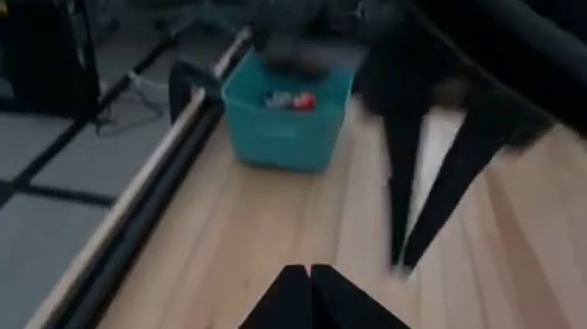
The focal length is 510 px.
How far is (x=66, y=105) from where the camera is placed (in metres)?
2.259

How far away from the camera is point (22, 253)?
150.1 cm

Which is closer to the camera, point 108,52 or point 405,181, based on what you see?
point 405,181

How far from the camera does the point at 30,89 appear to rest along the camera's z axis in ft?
7.306

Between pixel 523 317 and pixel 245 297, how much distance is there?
171 millimetres

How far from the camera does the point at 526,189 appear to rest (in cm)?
43.3

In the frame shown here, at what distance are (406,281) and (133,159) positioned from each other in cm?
181.0

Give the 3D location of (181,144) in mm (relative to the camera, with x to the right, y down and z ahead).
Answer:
(-98, -17, 440)

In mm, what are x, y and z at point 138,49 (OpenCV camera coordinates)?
(-939, -693, 3036)

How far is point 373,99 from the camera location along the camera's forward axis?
200mm

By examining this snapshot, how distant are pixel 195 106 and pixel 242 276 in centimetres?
22.0

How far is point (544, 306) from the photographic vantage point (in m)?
0.321

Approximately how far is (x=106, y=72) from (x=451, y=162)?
2789 millimetres

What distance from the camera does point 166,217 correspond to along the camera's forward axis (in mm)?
374

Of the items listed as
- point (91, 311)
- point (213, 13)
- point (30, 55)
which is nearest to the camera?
point (91, 311)

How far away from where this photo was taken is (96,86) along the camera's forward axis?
2320mm

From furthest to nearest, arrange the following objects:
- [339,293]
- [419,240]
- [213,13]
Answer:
1. [213,13]
2. [419,240]
3. [339,293]

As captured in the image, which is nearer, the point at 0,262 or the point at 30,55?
the point at 0,262

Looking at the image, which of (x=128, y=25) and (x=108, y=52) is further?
(x=128, y=25)

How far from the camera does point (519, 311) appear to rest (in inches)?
12.43

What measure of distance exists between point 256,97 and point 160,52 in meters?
2.680

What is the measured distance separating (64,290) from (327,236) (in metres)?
0.180

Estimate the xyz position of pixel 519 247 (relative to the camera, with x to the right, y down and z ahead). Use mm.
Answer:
(161, 60, 369)
